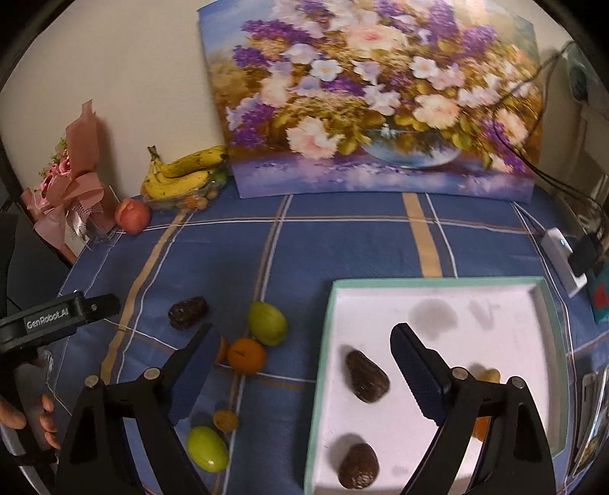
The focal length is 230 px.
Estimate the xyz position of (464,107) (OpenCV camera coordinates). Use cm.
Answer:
(24.5, -23.5, 23.4)

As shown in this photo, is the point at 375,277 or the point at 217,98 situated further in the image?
the point at 217,98

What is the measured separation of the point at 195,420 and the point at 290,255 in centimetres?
23.6

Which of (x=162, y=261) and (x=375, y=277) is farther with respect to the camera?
(x=162, y=261)

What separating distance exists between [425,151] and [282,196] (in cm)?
25.4

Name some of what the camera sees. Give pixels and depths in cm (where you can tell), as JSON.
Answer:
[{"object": "white tray", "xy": [438, 281], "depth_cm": 21.8}, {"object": "power strip", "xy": [563, 259]}, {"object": "flower painting", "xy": [381, 103], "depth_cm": 26.9}]

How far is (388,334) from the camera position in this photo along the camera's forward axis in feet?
0.72

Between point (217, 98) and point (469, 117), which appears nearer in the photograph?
point (469, 117)

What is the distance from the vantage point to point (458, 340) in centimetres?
19.7

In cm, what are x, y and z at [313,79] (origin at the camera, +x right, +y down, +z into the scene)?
(1.4, -26.3, 26.3)

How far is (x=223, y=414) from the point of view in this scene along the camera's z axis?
0.591 feet

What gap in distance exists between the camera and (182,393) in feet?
0.22

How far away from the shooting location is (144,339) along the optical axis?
26.0 centimetres

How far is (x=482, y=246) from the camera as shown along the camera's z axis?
25.8 cm

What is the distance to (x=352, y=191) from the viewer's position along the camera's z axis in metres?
0.37

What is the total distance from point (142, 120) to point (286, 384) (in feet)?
1.97

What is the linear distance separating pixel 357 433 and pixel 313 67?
44.3cm

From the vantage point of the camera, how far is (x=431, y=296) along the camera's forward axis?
0.763 ft
